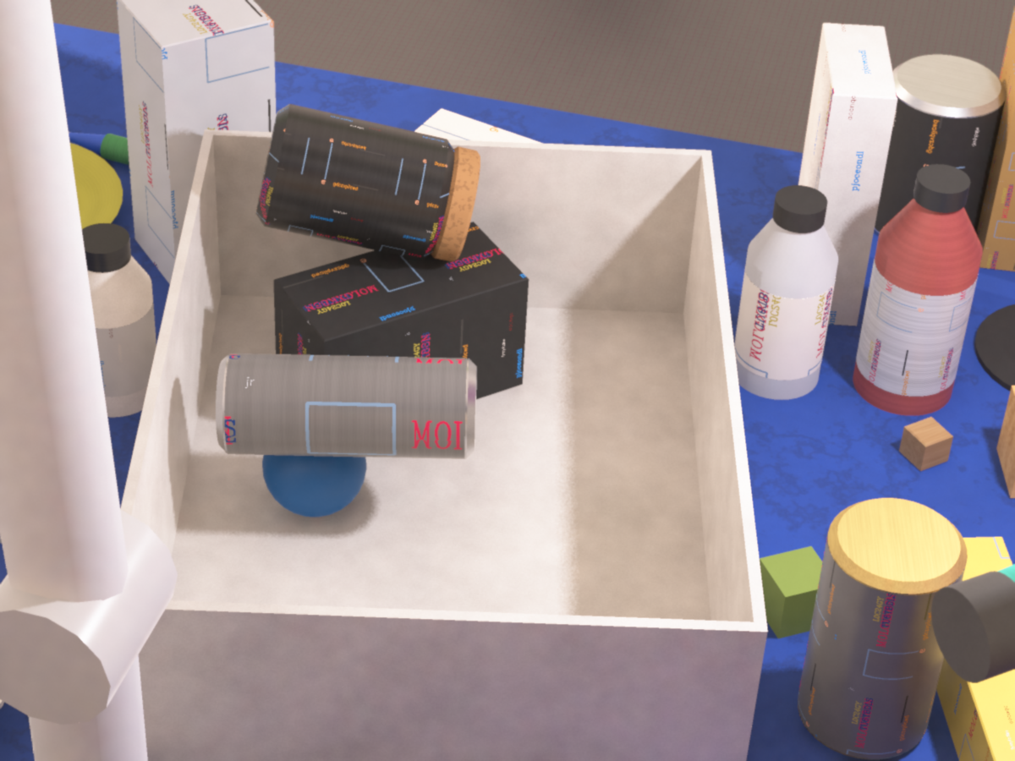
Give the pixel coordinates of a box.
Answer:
[186,96]

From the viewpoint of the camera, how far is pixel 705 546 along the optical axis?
1187mm

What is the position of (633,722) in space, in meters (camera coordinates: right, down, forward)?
(0.059, 0.160, 1.018)

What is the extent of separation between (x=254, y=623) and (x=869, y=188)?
0.51 m

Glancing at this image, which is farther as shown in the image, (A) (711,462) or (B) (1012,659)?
(A) (711,462)

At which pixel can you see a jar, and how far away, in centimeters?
[368, 184], 120.3 centimeters

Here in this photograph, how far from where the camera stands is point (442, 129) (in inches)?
57.69

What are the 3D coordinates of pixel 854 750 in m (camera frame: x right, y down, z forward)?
(0.171, 0.183, 1.074)

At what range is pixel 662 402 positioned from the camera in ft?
4.23

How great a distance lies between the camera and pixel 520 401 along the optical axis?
1286mm

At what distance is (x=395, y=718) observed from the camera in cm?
101.8

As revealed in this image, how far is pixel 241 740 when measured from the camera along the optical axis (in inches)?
40.47

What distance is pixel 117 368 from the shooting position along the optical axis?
124.1 centimetres

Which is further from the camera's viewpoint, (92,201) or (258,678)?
(92,201)

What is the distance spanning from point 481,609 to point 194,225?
0.27m

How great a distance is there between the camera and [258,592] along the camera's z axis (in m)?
1.15

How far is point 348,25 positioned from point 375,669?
2.06 m

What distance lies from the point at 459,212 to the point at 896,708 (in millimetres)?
368

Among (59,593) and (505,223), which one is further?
(505,223)
